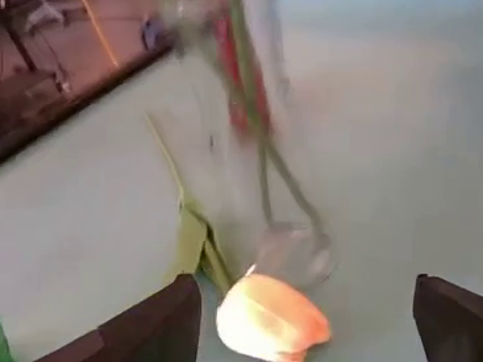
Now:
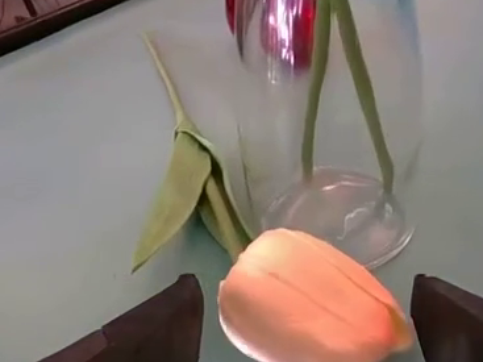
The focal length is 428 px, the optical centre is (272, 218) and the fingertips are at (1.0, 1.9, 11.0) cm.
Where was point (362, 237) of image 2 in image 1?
[303, 270]
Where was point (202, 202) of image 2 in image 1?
[202, 257]
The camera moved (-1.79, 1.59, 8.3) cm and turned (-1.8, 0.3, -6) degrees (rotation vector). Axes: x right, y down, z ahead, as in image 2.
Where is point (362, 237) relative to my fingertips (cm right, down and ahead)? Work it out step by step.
Same point in image 1: (303, 270)
Lens distortion: small
With the camera's turn undone = (303, 270) rotated by (1.8, -0.3, 6) degrees = (296, 259)
Disparity in x = 296 − 362 = -66 px
Pixels from centre = 296 − 272 = 24 px
Depth = (focal length × move right − pixels from centre × move ahead) ÷ disparity = (428 × (-1.79) − 24 × 8.3) ÷ (-66) = (-766.12 − 199.2) ÷ (-66) = -965.32 ÷ (-66) = 14.6 cm
Right of the camera = (x − centre x) × depth ÷ focal length = (362 − 272) × 14.6 ÷ 428 = 3.1 cm
Down from the camera = (y − centre y) × depth ÷ focal length = (237 − 218) × 14.6 ÷ 428 = 0.6 cm
From the fingertips = (right, down, depth) − fingertips = (3.1, 0.6, 14.6) − (1.0, 1.9, 11.0) = (2.1, -1.3, 3.6) cm
Would closing now pinch that exact spot? no
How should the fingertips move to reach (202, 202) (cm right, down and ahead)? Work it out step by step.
Same point in image 1: (202, 257)
Lens distortion: small
With the camera's turn undone = (202, 257) rotated by (1.8, -0.3, 6) degrees = (197, 236)
Disparity in y = 236 − 202 = 34 px
Pixels from centre = 236 − 218 = 18 px
Depth = (focal length × move down − pixels from centre × move ahead) ÷ disparity = (428 × 1.59 − 18 × 8.3) ÷ 34 = (680.52 − 149.4) ÷ 34 = 531.12 ÷ 34 = 15.6 cm
Right of the camera = (x − centre x) × depth ÷ focal length = (202 − 272) × 15.6 ÷ 428 = -2.6 cm
Down from the camera = (y − centre y) × depth ÷ focal length = (202 − 218) × 15.6 ÷ 428 = -0.6 cm
From the fingertips = (right, down, depth) − fingertips = (-2.6, -0.6, 15.6) − (1.0, 1.9, 11.0) = (-3.6, -2.5, 4.6) cm
Would closing now pinch that exact spot? no
